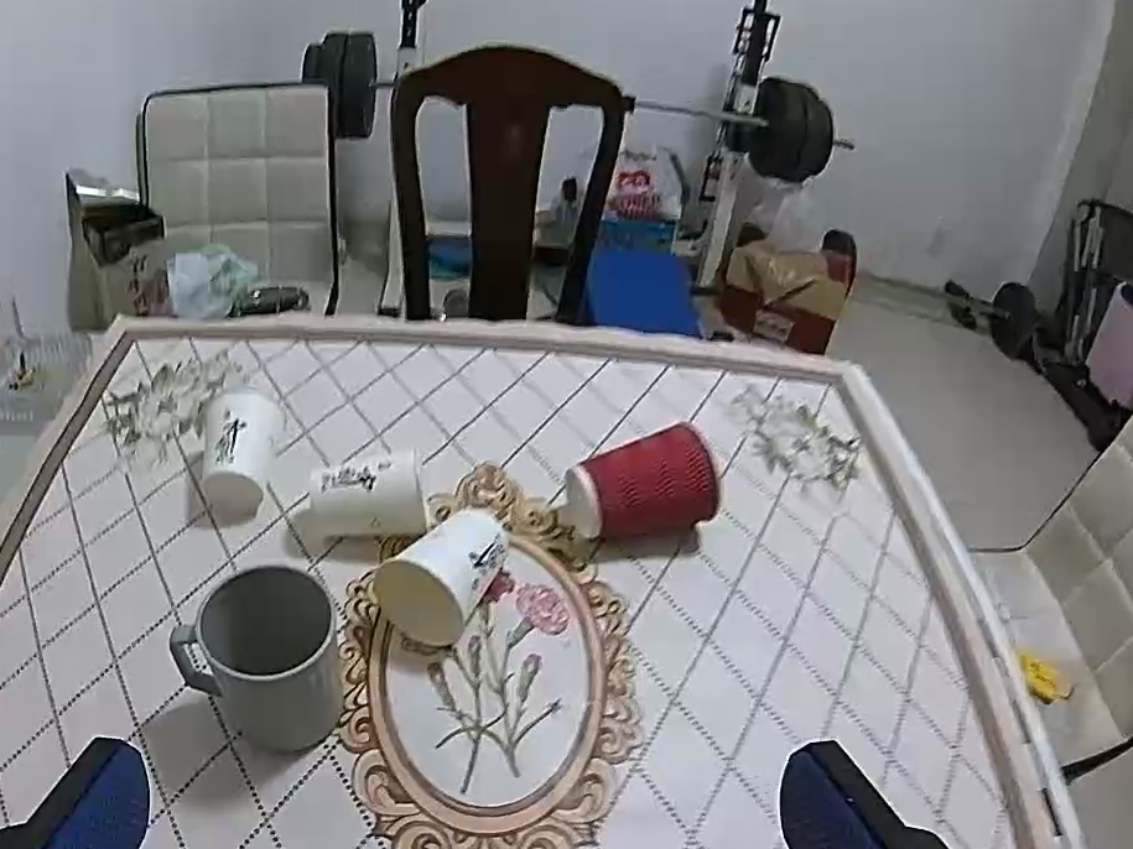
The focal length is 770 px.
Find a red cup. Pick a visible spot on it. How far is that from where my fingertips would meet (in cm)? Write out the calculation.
Where the fingertips would meet: at (468, 739), depth ≈ 12.9 cm
Red cup: at (656, 483), depth ≈ 59.0 cm
Forward = object depth - fingertip depth = 59.0 - 12.9 = 46.1 cm
Right of the fingertips ≈ 15.3 cm
Down from the fingertips ≈ -7.2 cm
Distance = sqrt(forward^2 + right^2 + down^2) = sqrt(46.1^2 + 15.3^2 + (-7.2)^2) = 49.1 cm
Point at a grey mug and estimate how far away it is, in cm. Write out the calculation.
Pixel: (265, 634)
Opposite edges: (212, 592), (337, 717)
Size in pixels = sqrt((337 - 212)^2 + (717 - 592)^2) = 177 px
Real size ≈ 11.0 cm
Depth = focal length * real size / size in pixels = 770 * 11.0 / 177 = 47.9 cm
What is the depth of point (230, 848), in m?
0.432
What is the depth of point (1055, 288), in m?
2.409
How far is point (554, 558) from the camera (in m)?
0.612
